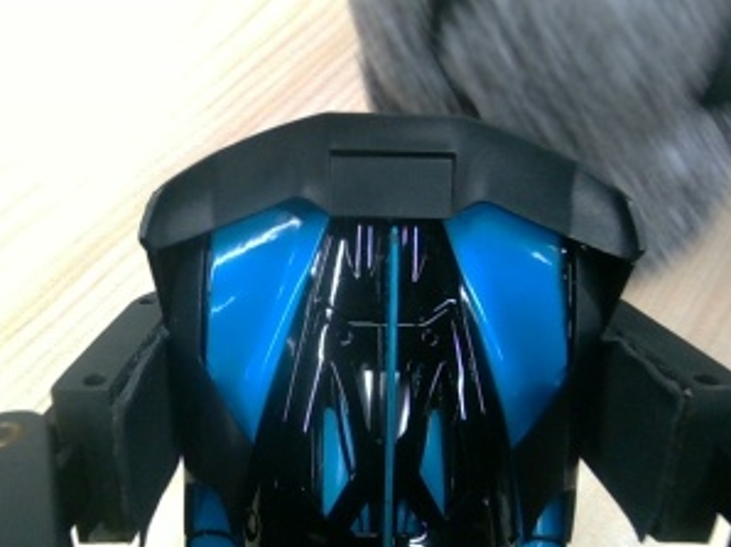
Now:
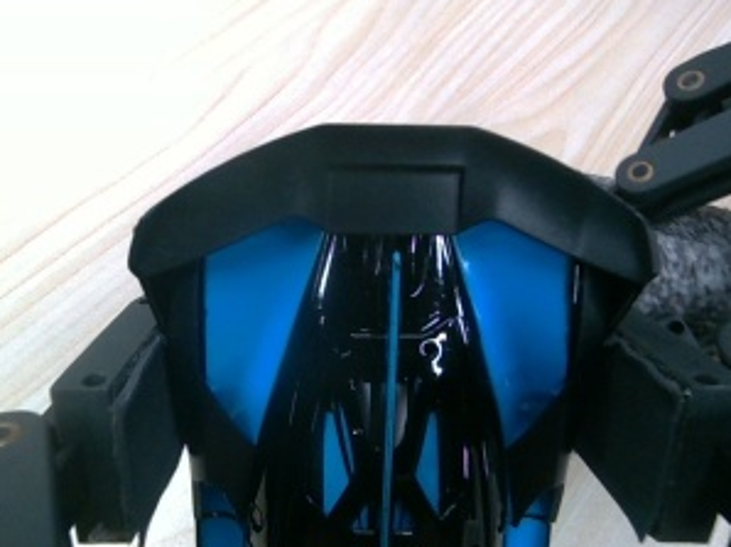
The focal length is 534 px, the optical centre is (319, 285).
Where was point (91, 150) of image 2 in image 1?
[61, 77]
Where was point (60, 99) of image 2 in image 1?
[23, 23]
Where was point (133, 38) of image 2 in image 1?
out of view
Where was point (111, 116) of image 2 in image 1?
[81, 39]
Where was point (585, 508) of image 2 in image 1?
hidden
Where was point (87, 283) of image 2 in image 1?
[64, 218]
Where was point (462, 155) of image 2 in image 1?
moved
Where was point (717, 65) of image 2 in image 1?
moved
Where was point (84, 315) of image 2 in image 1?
[63, 252]
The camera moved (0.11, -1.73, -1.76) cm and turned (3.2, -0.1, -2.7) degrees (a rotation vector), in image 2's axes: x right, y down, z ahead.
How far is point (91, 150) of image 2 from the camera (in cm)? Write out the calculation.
In image 1: (61, 77)
Lens distortion: small
Without the rotation = (61, 77) rotated by (-3.2, 0.1, 2.7) degrees = (77, 99)
Shift in y = 99 - 150 = -51 px
Pixels from centre = 99 - 285 = -186 px
Depth = (focal length * move down - pixels from centre * move ahead) / shift = (534 * (-1.73) - (-186) * (-1.76)) / (-51) = (-923.82 - 327.36) / (-51) = -1251.18 / (-51) = 24.5 cm
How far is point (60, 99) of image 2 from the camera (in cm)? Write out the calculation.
In image 1: (23, 23)
Lens distortion: small
Without the rotation = (23, 23) rotated by (-3.2, 0.1, 2.7) degrees = (43, 46)
Shift in y = 46 - 99 = -53 px
Pixels from centre = 46 - 285 = -239 px
Depth = (focal length * move down - pixels from centre * move ahead) / shift = (534 * (-1.73) - (-239) * (-1.76)) / (-53) = (-923.82 - 420.64) / (-53) = -1344.46 / (-53) = 25.4 cm
